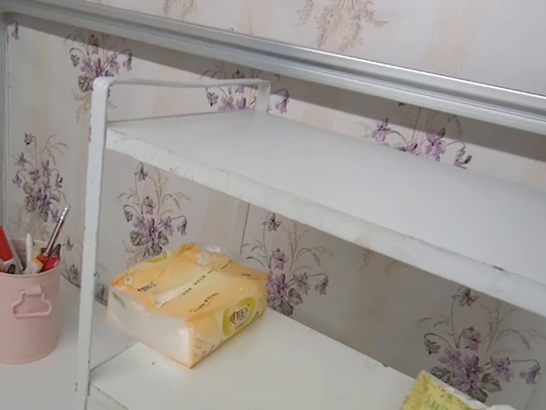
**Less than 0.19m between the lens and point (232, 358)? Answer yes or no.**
No.

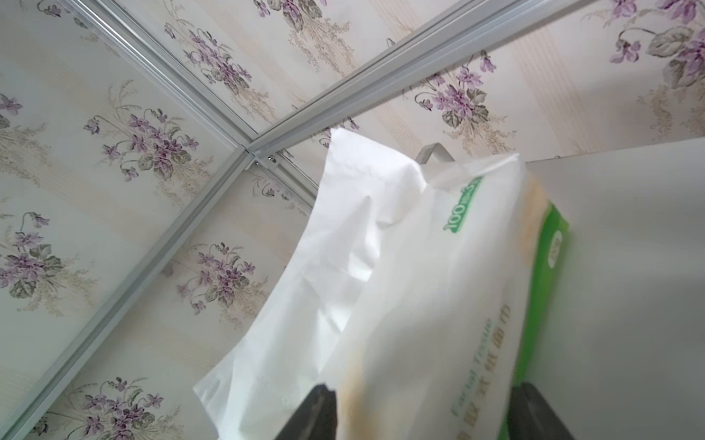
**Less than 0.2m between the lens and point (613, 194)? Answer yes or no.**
Yes.

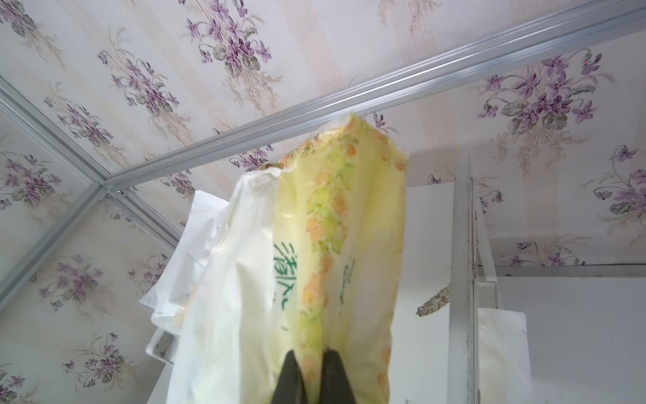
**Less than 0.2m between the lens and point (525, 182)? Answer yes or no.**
No.

